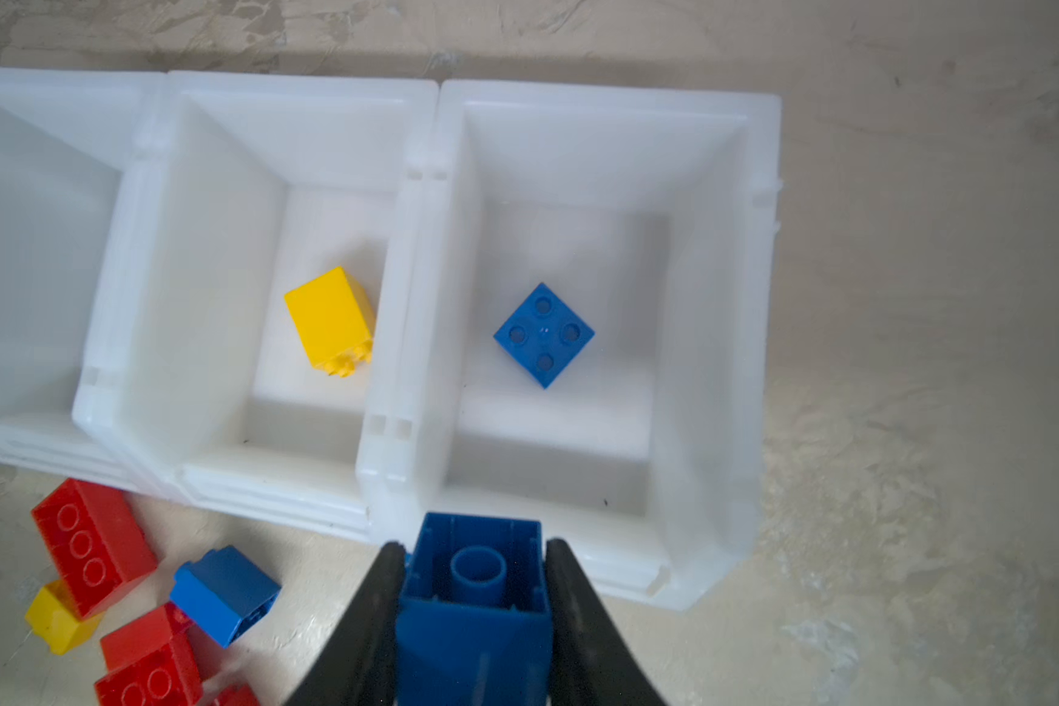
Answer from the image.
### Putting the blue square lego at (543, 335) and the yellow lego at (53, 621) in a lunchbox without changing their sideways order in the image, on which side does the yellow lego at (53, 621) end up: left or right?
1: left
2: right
1: left

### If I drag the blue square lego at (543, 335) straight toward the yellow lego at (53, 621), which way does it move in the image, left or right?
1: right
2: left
2: left

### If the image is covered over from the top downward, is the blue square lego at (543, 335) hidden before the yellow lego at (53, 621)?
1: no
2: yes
2: yes

